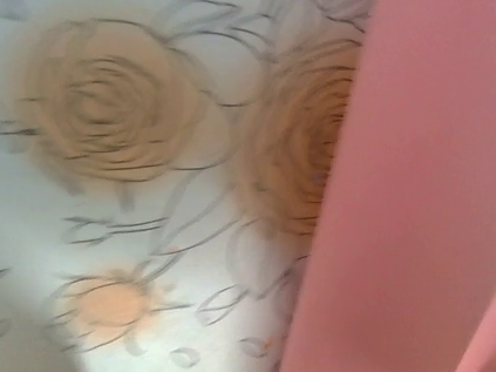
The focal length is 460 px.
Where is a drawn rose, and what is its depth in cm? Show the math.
Position in the image: (113, 105)
Edge pixels: (25, 100), (211, 100)
Apparent size = 211 − 25 = 186 px
Real size ≈ 3.0 cm
Distance from the camera = focal length × real size ÷ apparent size = 460 × 3.0 ÷ 186 = 7.4 cm
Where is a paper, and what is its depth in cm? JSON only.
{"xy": [108, 134], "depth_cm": 7.8}
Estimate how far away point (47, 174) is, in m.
0.078
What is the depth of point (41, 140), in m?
0.076
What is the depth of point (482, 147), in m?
0.098
